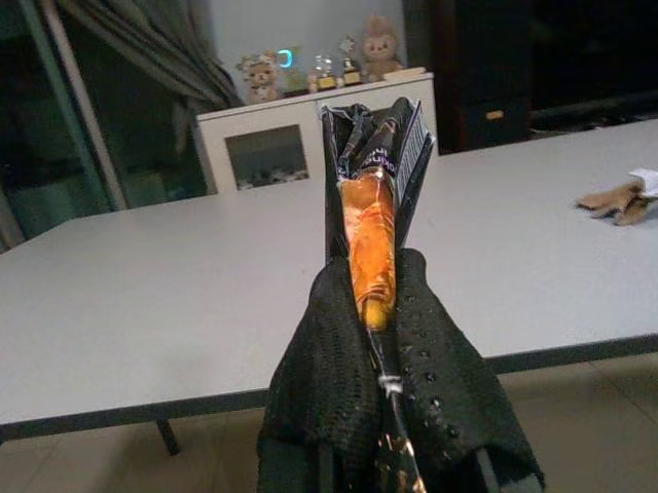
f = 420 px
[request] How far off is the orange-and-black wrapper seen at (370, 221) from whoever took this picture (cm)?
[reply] 8.9
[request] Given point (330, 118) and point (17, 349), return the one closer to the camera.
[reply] point (330, 118)
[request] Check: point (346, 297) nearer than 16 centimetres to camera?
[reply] Yes.
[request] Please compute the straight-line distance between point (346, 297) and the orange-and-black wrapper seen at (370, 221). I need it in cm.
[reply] 2.0
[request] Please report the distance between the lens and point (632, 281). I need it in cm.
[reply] 35.4
